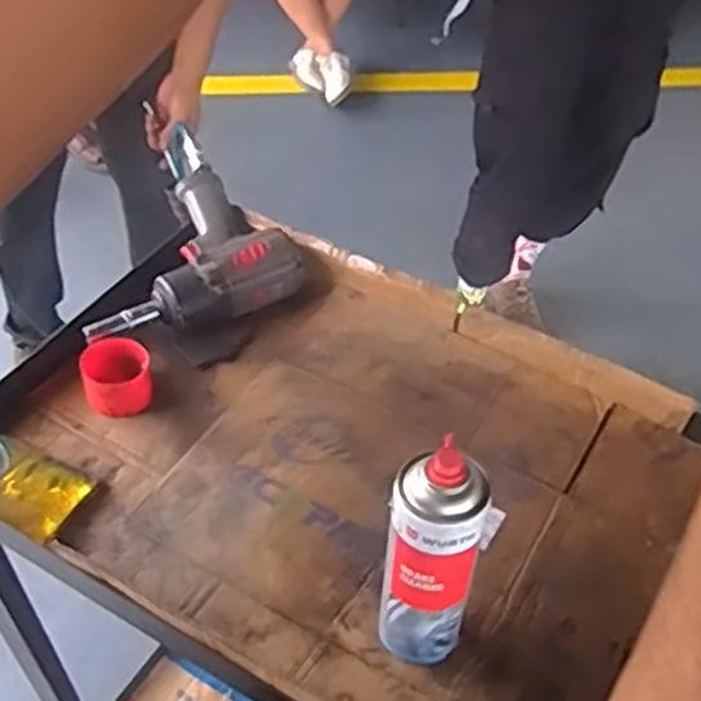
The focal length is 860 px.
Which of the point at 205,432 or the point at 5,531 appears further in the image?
the point at 205,432

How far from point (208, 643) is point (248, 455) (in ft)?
0.737

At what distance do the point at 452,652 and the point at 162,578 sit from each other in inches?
10.04

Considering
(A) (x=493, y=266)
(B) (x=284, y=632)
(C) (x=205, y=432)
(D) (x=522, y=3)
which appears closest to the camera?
(B) (x=284, y=632)

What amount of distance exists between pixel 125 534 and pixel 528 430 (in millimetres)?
390

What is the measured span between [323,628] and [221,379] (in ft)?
0.997

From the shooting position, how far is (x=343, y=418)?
0.862m

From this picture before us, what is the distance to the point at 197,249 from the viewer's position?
3.130 feet

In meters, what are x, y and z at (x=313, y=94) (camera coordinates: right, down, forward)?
(-0.118, -0.795, 2.793)

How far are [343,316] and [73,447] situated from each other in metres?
0.317

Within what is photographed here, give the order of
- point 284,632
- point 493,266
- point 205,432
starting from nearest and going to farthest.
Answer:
point 284,632
point 205,432
point 493,266

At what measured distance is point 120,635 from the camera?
142.6cm

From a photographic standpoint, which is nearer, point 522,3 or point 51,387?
point 51,387

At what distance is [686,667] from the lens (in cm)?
18.1

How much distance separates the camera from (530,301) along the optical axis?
6.717ft

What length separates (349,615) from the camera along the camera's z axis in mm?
709

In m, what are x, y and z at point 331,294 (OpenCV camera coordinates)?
(-0.022, -0.061, 0.969)

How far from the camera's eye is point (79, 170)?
2.402 m

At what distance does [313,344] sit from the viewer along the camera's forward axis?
921 mm

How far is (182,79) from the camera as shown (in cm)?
150.4

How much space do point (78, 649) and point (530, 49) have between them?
1292mm

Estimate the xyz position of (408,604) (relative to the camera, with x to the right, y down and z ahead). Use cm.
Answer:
(4.2, 18.5, 61.0)

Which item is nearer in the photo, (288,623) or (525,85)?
(288,623)
